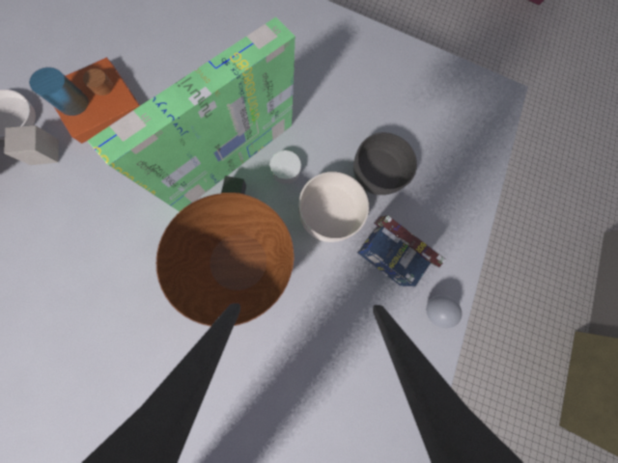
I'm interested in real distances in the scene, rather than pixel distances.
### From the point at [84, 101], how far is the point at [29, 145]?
around 0.107 metres

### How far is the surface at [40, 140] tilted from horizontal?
around 88°

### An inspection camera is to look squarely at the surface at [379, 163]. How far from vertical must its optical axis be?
around 0°

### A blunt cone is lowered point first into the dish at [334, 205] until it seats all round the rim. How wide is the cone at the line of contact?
around 0.110 metres

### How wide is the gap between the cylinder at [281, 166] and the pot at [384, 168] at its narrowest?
around 0.094 metres

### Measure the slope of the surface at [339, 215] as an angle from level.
around 0°

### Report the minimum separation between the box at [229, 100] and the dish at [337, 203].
around 0.114 metres

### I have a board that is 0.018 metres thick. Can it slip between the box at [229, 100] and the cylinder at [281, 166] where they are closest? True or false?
true

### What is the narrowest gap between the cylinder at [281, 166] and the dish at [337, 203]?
around 0.029 metres

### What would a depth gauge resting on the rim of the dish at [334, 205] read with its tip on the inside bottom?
around 0.047 metres

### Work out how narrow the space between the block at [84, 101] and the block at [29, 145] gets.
around 0.028 metres

